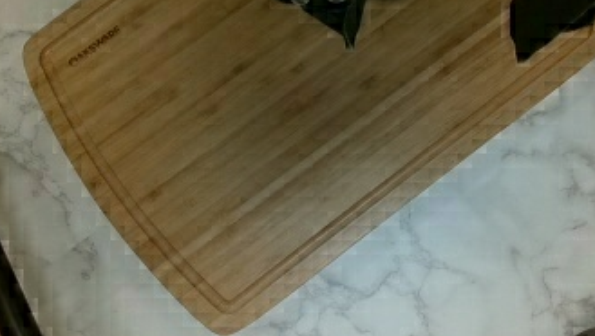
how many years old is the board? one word Unknown
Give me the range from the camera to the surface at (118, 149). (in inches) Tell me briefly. The camera is 18.0 inches from the surface at (118, 149).
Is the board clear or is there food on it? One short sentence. The visible part of the board has no food on it.
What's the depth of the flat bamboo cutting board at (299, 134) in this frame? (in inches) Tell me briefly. Roughly 17.5 inches.
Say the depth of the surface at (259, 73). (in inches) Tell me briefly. Roughly 17.9 inches.
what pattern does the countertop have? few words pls grey marble-like veining
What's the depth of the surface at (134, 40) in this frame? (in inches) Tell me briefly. Approximately 18.5 inches.
